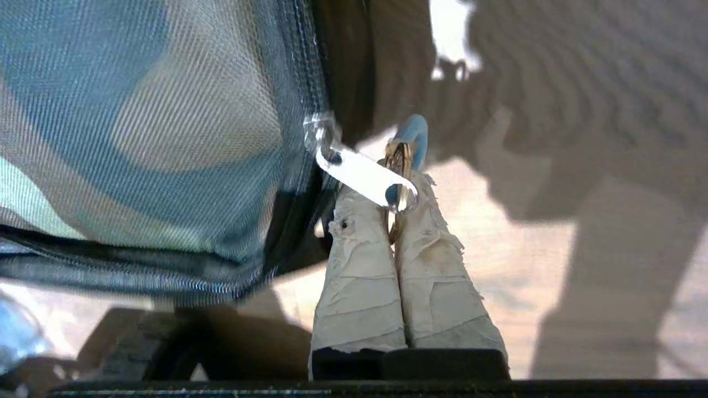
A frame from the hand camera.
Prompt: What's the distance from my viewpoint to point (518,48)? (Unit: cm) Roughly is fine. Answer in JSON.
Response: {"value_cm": 23}

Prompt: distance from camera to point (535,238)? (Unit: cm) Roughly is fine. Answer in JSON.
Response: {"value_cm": 30}

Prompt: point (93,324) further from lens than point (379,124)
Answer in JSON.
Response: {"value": true}

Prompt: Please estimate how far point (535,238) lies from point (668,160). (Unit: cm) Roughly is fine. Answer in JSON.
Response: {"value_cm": 10}

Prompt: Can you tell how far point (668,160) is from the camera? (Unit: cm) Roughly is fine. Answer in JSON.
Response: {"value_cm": 25}

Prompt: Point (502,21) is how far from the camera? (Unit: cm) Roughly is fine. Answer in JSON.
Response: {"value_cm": 22}

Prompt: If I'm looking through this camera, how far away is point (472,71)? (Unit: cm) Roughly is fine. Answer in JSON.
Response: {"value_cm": 24}

